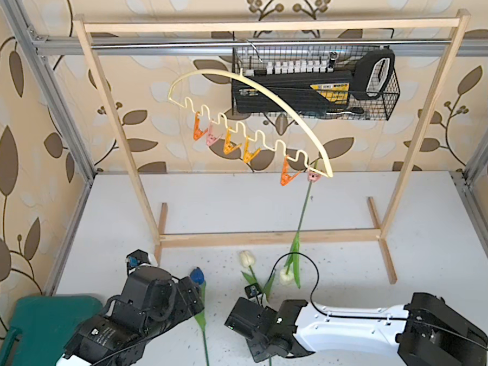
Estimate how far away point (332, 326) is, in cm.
57.7
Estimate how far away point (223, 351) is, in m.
0.89
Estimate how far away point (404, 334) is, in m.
0.49
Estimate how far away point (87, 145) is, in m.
1.19
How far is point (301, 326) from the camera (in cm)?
60.9
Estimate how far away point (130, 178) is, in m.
0.85
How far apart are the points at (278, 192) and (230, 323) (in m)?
0.27
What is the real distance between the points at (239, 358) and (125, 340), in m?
0.41
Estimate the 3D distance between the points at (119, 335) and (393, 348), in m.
0.35
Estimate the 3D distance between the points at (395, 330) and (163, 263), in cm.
67.0
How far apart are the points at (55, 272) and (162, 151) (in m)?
0.45
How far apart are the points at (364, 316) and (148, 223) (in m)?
0.60
